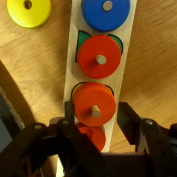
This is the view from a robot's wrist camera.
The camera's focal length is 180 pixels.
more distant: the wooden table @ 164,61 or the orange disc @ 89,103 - The wooden table.
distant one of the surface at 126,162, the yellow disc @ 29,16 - The yellow disc @ 29,16.
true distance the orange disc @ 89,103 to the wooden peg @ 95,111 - 1.0cm.
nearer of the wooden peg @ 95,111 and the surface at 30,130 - The surface at 30,130.
